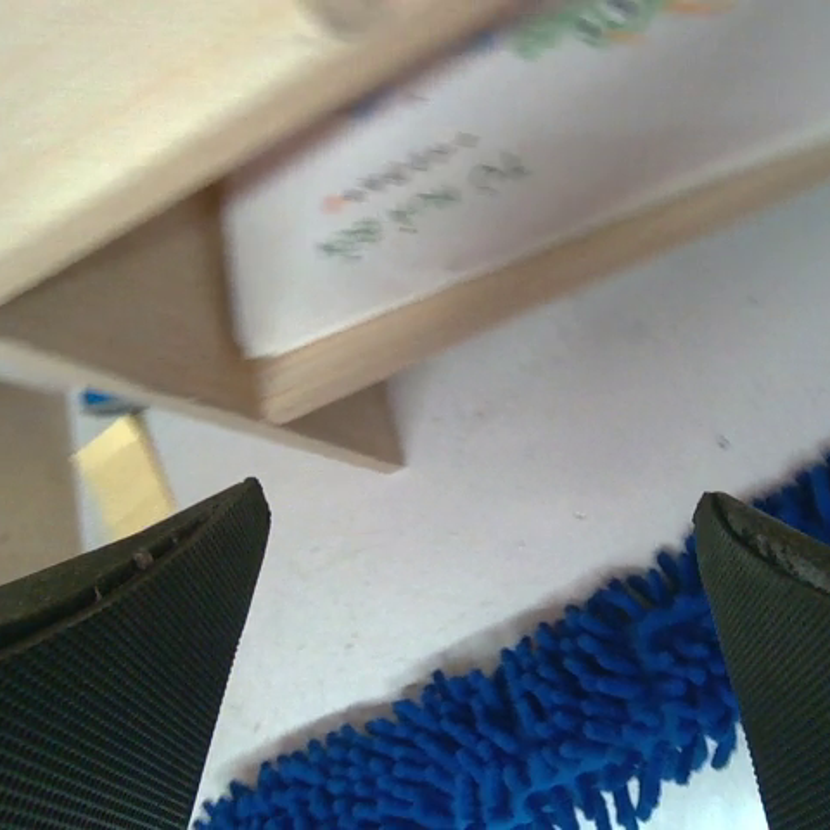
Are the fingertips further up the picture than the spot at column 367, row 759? yes
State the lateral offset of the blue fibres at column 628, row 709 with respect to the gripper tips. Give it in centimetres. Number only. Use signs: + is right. 6.0
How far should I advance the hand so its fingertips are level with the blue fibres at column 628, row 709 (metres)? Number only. 0.008
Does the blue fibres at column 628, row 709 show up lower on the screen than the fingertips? yes
